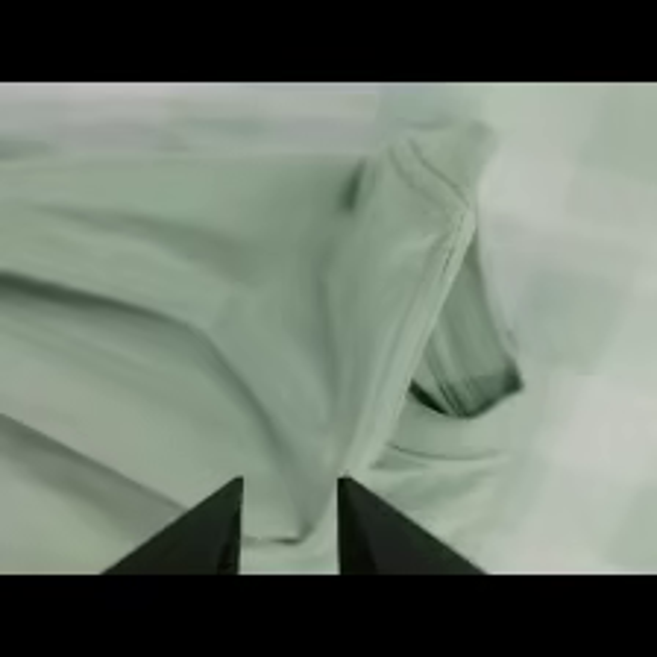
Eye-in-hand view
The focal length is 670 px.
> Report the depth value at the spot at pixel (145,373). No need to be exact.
307mm.
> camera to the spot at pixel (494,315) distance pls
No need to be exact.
287mm.
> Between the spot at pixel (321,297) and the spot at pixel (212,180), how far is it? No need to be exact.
68mm.
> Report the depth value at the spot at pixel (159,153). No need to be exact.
283mm.
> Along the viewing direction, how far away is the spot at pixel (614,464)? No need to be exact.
299mm.
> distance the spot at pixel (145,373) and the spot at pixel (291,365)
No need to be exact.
67mm.
